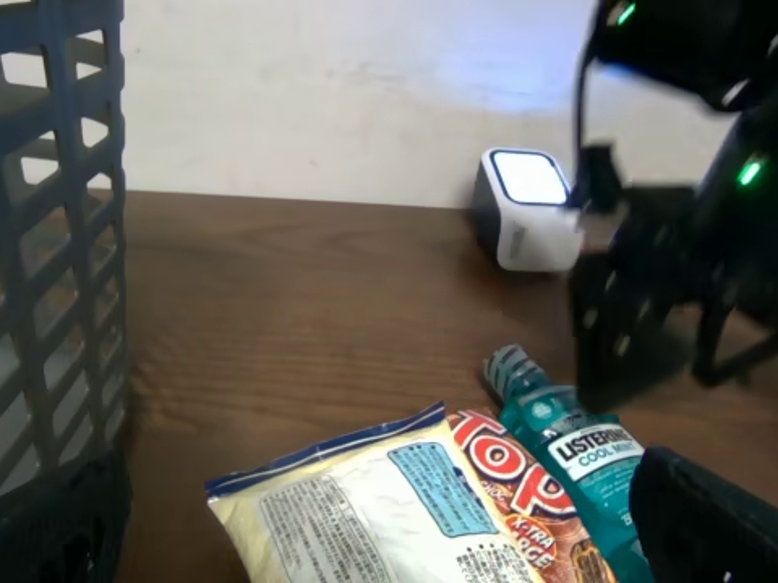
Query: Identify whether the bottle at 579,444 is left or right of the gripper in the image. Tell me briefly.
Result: With respect to the fingers, the bottle at 579,444 is located on the right.
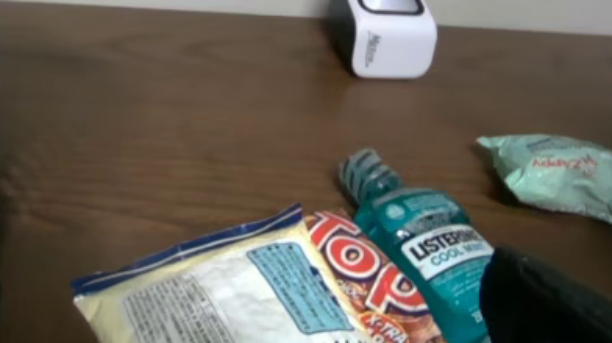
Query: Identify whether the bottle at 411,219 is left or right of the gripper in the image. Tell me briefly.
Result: With respect to the fingers, the bottle at 411,219 is located on the right.
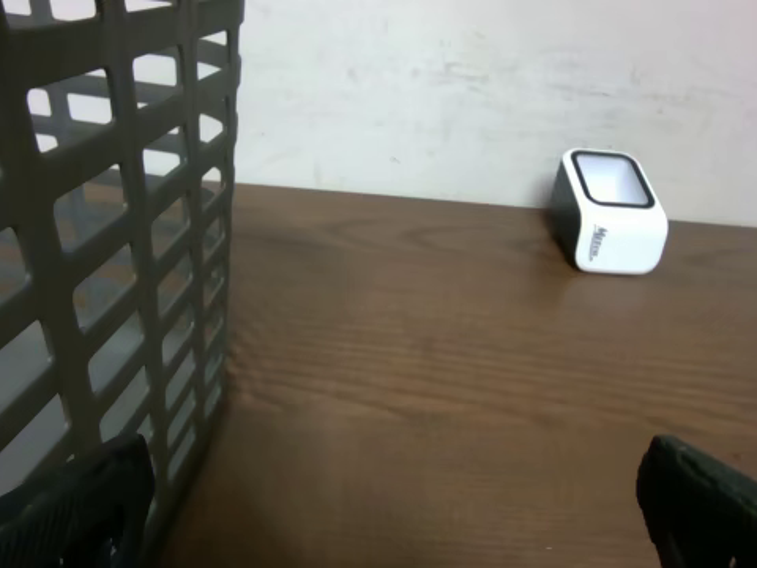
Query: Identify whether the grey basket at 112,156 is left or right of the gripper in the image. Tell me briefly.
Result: With respect to the fingers, the grey basket at 112,156 is located on the left.
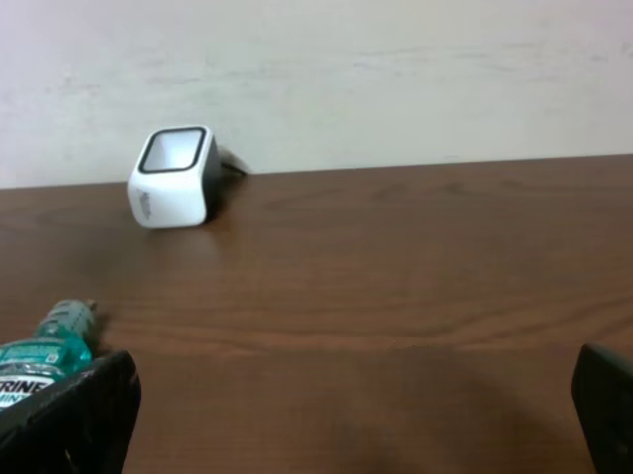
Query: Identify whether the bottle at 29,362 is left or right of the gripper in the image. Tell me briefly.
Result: With respect to the fingers, the bottle at 29,362 is located on the left.
